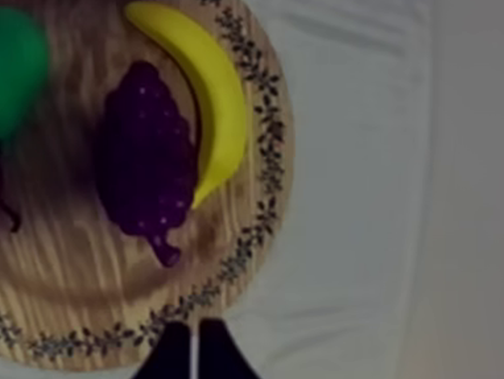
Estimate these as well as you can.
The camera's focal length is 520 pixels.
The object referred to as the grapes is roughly 116 mm long.
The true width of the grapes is 67 mm.
